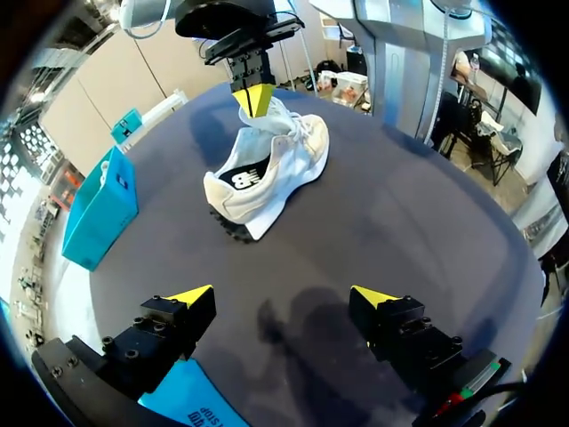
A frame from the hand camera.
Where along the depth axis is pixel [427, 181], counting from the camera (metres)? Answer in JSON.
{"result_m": 0.285}

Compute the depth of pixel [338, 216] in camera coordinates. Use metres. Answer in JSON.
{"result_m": 0.292}

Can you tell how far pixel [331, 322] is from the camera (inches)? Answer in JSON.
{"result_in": 8.5}

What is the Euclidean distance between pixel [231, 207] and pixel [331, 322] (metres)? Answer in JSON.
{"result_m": 0.203}

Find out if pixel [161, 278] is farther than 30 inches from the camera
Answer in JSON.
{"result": false}

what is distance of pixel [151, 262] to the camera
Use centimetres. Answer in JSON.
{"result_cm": 32.1}

